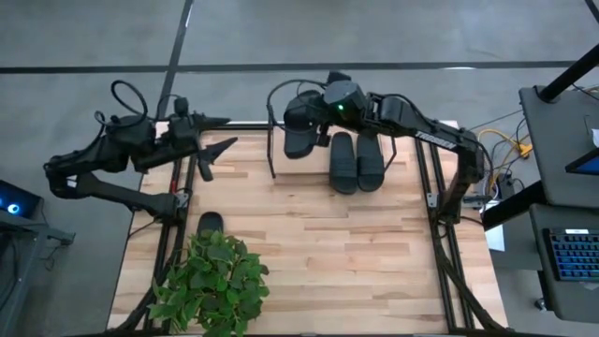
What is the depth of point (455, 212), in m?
0.89
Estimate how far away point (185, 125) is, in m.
0.57
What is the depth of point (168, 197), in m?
0.92
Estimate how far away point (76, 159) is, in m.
0.63
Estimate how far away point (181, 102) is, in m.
0.63
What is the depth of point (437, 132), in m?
0.62
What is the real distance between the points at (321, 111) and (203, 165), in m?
0.28
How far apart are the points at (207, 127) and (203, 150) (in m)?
0.07
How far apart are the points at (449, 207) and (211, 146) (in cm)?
70.2
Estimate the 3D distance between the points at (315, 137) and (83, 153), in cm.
50.9
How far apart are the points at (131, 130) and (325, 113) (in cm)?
39.0
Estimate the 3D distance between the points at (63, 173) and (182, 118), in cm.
33.4
